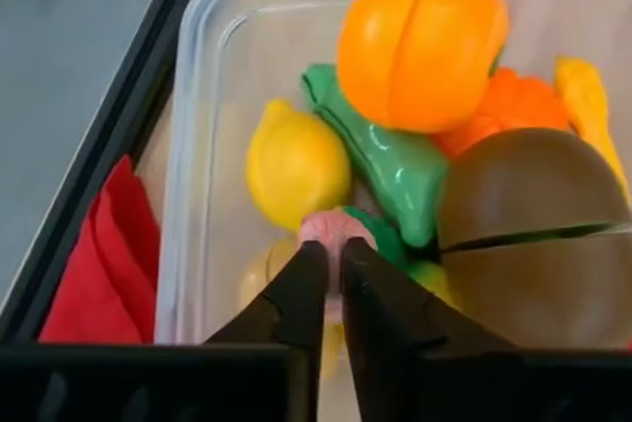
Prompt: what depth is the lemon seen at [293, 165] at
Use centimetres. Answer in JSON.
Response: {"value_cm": 16.6}

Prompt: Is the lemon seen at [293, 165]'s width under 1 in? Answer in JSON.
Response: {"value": false}

